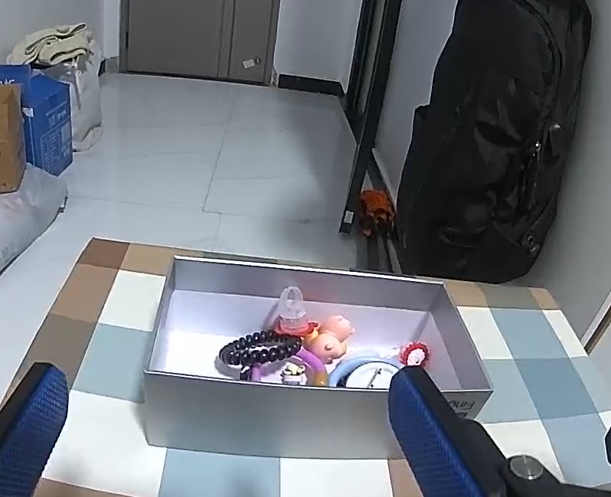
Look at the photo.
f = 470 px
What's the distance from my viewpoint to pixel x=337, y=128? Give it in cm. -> 203.4 cm
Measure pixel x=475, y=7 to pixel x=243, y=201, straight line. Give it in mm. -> 918 mm
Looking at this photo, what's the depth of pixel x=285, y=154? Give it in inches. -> 66.0 in
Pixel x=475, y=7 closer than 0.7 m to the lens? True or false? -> True
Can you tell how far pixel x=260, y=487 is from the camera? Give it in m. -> 0.224 m
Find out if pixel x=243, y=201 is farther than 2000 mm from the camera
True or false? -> False
